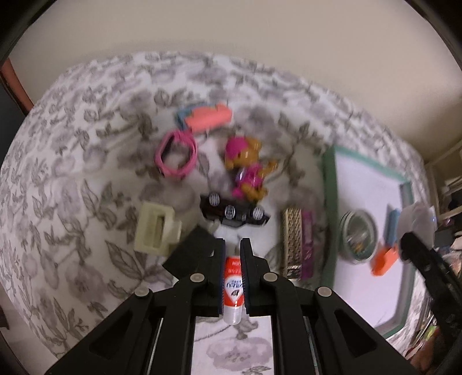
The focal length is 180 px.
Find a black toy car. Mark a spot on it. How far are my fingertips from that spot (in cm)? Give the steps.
Where the fingertips would meet: at (230, 244), depth ≈ 13.1 cm
Black toy car: at (231, 213), depth ≈ 17.0 cm
Forward = object depth − fingertip depth = 17.0 − 13.1 = 3.9 cm
Right of the fingertips ≈ 0.1 cm
Down from the fingertips ≈ -2.1 cm
Straight-line distance = √(forward² + right² + down²) = √(3.9² + 0.1² + (-2.1)²) = 4.4 cm
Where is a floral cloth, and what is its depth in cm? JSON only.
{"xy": [84, 145], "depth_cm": 20.6}
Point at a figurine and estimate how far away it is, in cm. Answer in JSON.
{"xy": [241, 153], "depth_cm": 18.7}
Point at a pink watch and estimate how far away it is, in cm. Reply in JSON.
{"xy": [177, 136], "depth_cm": 21.2}
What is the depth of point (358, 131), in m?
0.27
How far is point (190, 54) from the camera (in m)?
0.29
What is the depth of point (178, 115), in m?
0.20
